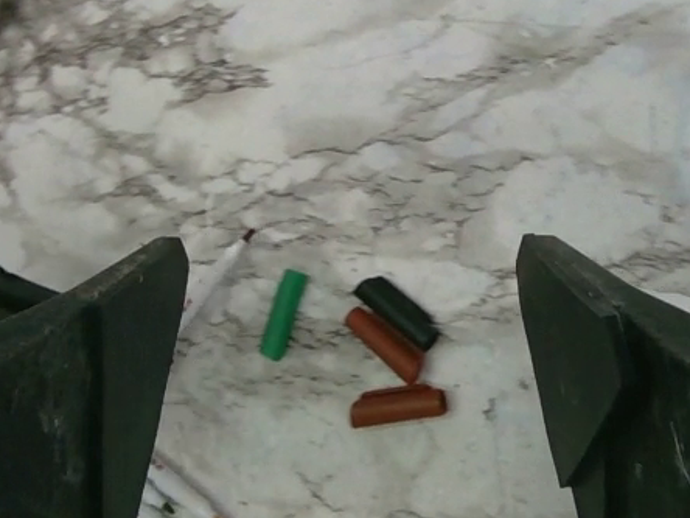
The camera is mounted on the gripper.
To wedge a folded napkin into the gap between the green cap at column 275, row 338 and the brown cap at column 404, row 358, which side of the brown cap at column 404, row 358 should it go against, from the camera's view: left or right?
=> Left.
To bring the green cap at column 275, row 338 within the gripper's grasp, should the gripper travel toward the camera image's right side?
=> No.
